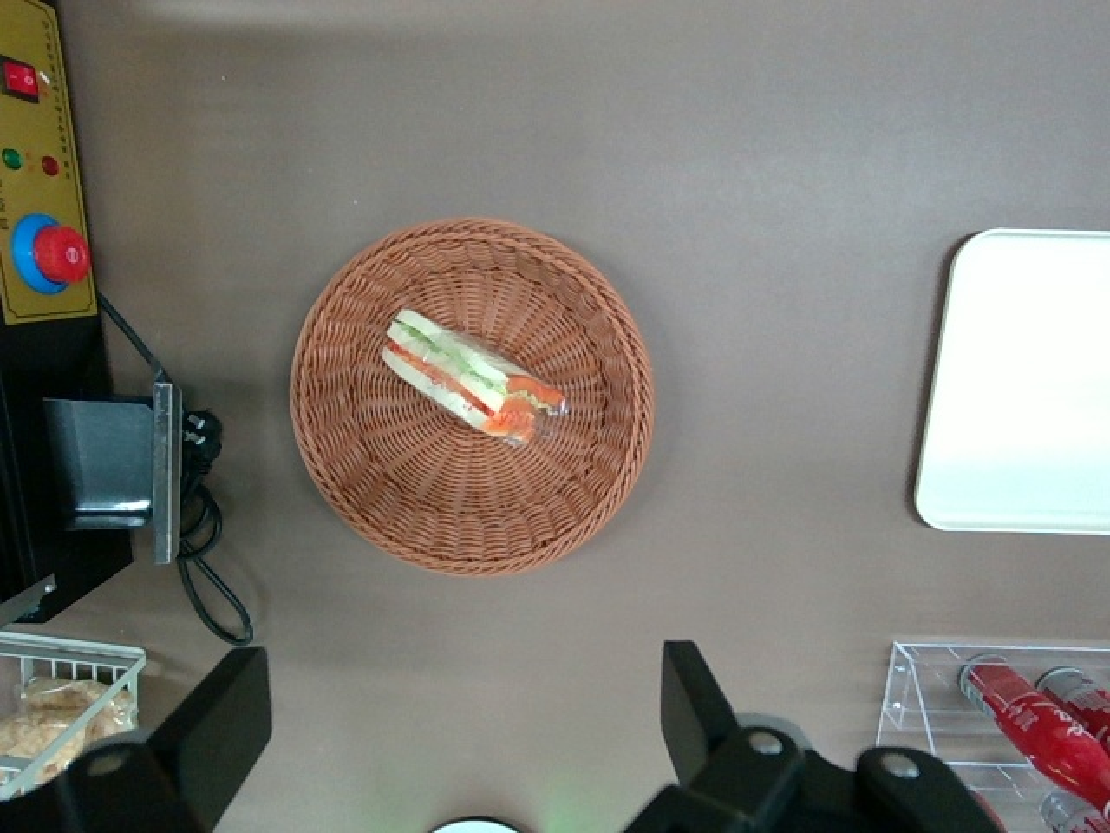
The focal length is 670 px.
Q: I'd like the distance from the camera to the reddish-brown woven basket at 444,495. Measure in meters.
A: Approximately 0.603 m.
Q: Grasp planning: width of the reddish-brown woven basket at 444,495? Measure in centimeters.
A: Approximately 29.1 cm.
